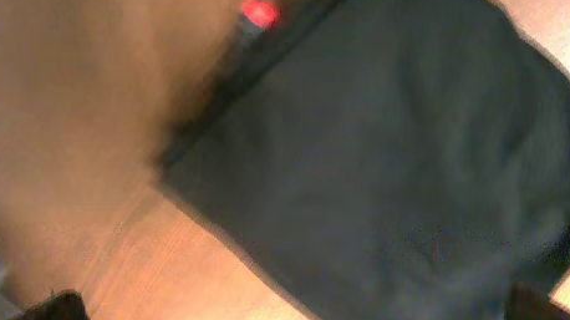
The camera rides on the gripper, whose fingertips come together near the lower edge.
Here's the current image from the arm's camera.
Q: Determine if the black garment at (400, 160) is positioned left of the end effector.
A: No
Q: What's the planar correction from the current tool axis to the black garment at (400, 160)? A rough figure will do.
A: 0.07 meters right, 0.03 meters down
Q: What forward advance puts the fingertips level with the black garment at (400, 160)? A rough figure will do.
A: About 0.15 meters
